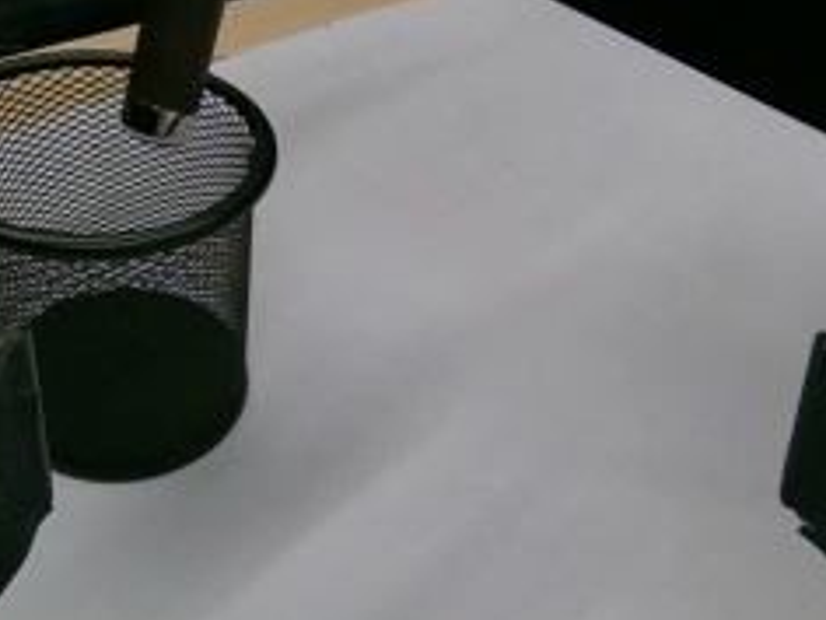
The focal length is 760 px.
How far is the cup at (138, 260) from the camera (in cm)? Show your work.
Actual size ≈ 12.6 cm
Edges: (43, 54), (221, 439)
Size in the image = √((221 - 43)² + (439 - 54)²) = 424 px
Distance = focal length × actual size / size in the image = 760 × 12.6 / 424 = 22.6 cm
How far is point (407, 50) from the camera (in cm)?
46.5
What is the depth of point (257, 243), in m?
0.324
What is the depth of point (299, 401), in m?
0.270
